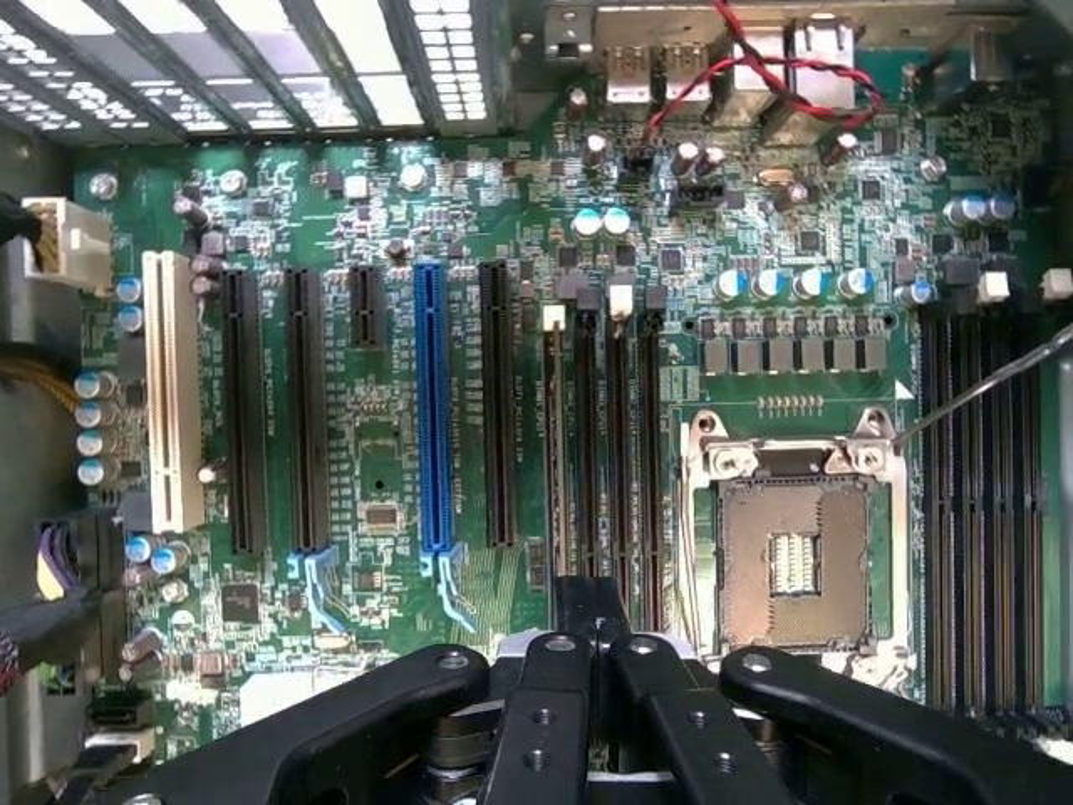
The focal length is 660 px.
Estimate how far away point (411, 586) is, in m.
0.217
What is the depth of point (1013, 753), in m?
0.080
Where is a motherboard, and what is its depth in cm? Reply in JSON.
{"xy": [404, 384], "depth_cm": 21.6}
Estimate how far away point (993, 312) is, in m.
0.203
